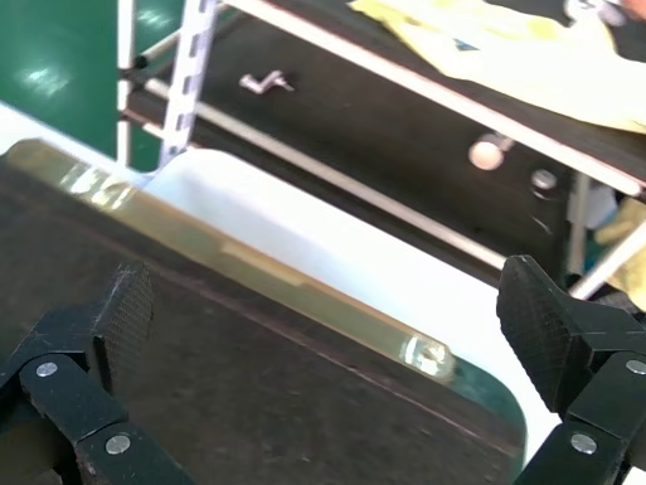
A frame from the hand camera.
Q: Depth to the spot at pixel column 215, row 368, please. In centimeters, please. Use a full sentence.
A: In this image, the depth of the spot at pixel column 215, row 368 is roughly 40.9 cm.
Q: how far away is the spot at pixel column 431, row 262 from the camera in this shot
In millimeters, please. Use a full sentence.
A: From the lens, the spot at pixel column 431, row 262 is about 610 mm away.
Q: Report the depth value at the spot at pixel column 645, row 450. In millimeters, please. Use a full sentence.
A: Measured from the camera, the spot at pixel column 645, row 450 is 107 mm away.
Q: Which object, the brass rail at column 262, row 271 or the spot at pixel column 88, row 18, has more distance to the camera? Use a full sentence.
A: Comparing how far the brass rail at column 262, row 271 and the spot at pixel column 88, row 18 are from the camera, the farther is the spot at pixel column 88, row 18.
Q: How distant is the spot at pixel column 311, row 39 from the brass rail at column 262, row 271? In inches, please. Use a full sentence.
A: The spot at pixel column 311, row 39 lies at a distance from the brass rail at column 262, row 271 of about 24.3 in.
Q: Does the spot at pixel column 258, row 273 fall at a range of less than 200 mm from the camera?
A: No.
